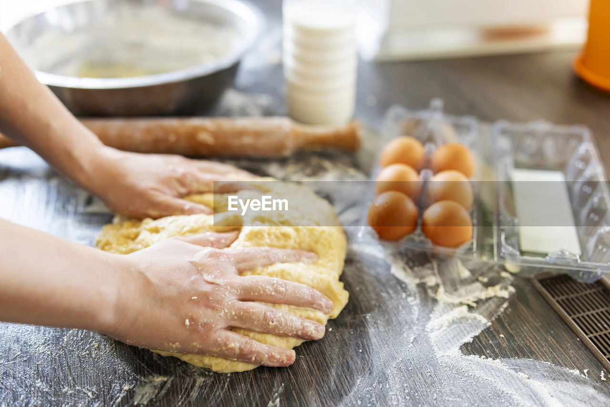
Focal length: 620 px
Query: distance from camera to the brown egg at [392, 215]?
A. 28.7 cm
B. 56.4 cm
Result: B
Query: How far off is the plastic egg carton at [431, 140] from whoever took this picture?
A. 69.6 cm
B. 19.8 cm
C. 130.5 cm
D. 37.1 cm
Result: A
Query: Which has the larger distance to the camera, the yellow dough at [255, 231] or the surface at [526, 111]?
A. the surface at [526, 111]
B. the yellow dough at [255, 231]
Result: A
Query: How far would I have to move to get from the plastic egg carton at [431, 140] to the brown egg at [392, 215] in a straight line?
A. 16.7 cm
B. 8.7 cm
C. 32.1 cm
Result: A
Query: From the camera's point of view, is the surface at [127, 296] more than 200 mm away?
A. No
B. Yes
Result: B
